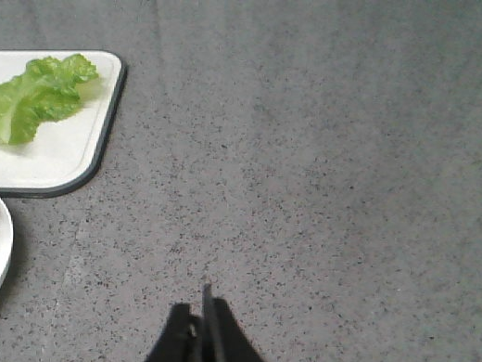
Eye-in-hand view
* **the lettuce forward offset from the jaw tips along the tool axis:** 39.3 cm
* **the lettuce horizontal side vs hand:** left
